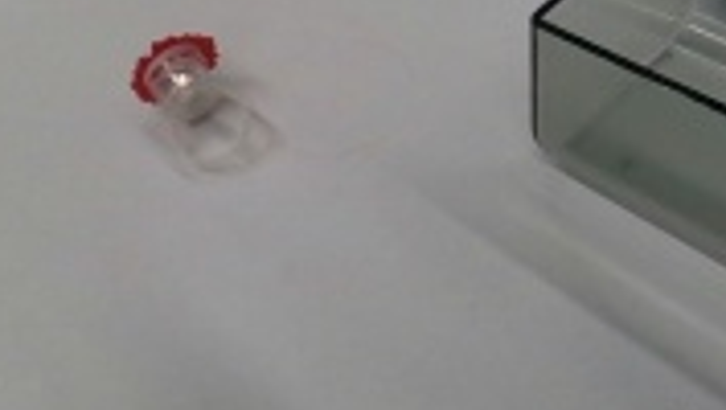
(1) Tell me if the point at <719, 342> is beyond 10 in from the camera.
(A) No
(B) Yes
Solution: (A) No
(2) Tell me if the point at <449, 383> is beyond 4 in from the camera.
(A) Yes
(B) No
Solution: (A) Yes
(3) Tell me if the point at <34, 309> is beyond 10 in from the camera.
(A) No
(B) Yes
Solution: (A) No
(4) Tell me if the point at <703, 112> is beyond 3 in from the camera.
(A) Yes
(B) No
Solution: (A) Yes
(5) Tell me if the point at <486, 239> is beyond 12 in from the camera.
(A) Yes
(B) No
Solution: (B) No
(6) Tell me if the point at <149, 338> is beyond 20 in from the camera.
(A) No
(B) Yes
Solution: (A) No
